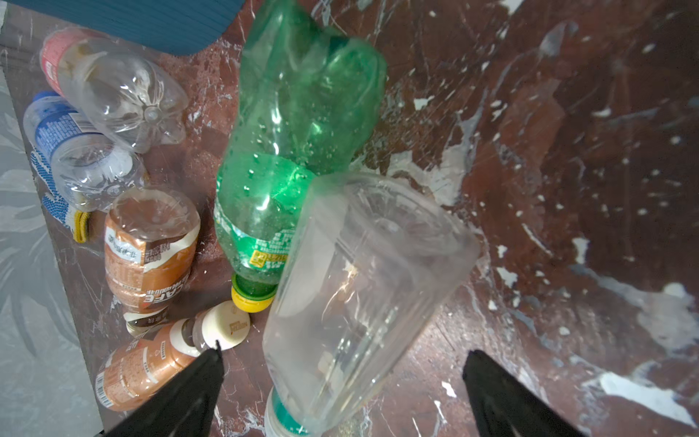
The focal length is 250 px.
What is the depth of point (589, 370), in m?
0.104
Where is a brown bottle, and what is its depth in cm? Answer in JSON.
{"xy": [151, 225], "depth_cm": 17.1}
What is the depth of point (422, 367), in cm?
14.0
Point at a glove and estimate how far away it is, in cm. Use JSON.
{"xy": [71, 217], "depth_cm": 35.6}
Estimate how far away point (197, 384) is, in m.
0.078
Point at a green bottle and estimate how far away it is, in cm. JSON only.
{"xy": [311, 73], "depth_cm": 8.3}
